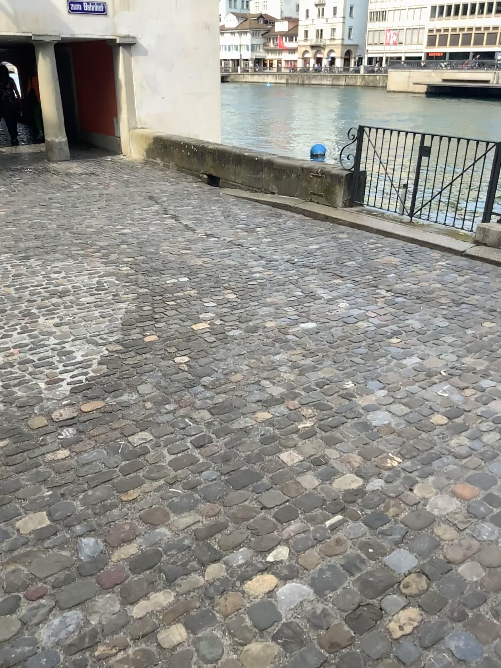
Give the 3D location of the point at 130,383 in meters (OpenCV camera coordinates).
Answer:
(-0.65, 0.31, 3.03)

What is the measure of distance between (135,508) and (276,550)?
574 mm

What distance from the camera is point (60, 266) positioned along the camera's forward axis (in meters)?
4.87

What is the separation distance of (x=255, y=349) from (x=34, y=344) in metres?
1.39

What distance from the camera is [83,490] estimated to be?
2.23m

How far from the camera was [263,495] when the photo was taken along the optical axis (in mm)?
2229

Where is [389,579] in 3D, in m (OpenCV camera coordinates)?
(0.46, 0.84, 1.84)

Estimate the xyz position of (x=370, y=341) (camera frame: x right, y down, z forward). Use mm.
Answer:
(794, 99, 3627)

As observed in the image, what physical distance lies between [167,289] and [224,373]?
4.86ft

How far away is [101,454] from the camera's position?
2.45m

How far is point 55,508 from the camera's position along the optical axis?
2.13m

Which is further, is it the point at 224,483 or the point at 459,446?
the point at 459,446

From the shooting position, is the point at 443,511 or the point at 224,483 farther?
the point at 224,483

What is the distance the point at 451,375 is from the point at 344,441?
0.97m

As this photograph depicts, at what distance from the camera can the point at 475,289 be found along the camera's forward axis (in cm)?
470

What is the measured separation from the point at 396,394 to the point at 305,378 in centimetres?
51

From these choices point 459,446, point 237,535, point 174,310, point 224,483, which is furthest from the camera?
point 174,310

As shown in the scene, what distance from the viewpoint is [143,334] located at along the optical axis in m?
3.64

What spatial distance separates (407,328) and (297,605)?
8.07ft

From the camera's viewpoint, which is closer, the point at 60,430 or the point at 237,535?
the point at 237,535

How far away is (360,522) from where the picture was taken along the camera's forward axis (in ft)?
6.88

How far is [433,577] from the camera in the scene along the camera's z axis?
6.08 ft

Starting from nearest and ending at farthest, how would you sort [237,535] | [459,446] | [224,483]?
[237,535]
[224,483]
[459,446]
